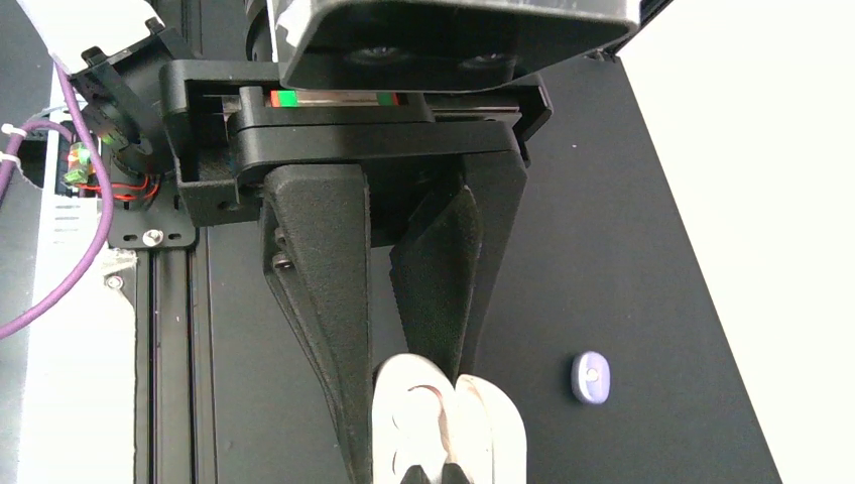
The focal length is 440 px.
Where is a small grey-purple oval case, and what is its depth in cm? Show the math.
Location: (592, 373)
Edge pixels: (590, 351), (590, 403)
Apparent span = 403 − 351 = 52 px
Real span ≈ 6.0 cm
Depth = focal length × real span / apparent span = 440 × 6.0 / 52 = 50.8 cm
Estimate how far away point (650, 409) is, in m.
0.560
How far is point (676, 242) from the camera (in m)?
0.697
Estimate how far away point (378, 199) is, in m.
0.129
